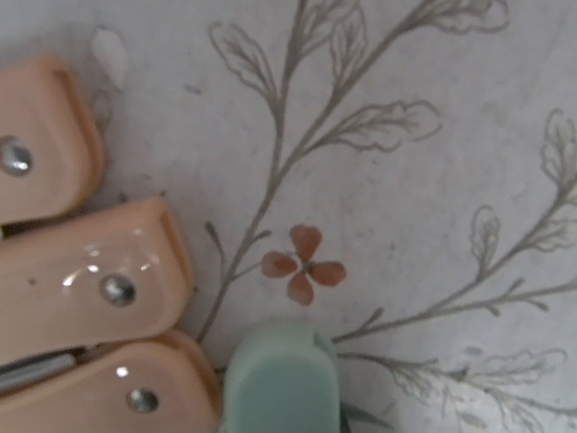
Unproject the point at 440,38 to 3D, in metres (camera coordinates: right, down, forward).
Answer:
(0.024, -0.026, 0.071)

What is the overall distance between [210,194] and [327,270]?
0.95 inches

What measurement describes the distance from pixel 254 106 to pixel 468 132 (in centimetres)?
3.5

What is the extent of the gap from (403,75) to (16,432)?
0.304 ft

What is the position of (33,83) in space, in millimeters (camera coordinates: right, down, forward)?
(-37, -18, 71)

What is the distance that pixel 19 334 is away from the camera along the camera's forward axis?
84 mm

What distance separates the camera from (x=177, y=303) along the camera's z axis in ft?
0.259

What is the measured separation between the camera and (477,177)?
0.248ft

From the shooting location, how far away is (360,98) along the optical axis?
0.074 m

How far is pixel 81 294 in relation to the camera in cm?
8.0

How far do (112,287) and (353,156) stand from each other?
0.046m

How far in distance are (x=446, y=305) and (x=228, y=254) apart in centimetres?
4.1

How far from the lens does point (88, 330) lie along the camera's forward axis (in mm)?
82

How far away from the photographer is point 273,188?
8.0 centimetres

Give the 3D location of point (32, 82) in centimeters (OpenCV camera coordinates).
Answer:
(-3.7, -1.8, 7.1)

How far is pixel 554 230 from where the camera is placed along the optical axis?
76 mm

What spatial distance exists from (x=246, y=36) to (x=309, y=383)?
0.055 m

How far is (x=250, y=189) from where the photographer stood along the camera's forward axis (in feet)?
0.263
